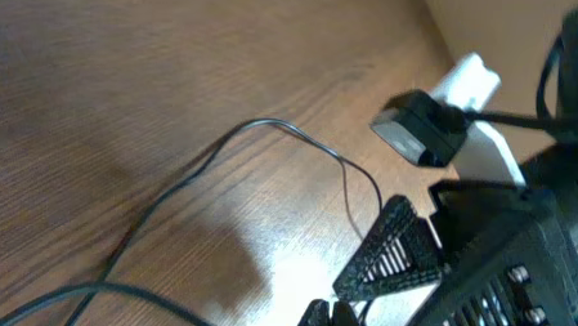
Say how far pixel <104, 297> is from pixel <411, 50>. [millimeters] 574 millimeters
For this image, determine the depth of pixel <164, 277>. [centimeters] 24.6 centimeters
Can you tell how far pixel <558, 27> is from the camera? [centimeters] 70.2 centimeters
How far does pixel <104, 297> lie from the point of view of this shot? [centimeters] 22.2 centimeters
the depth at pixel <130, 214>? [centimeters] 24.5 centimeters
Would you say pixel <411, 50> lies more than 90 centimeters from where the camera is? no
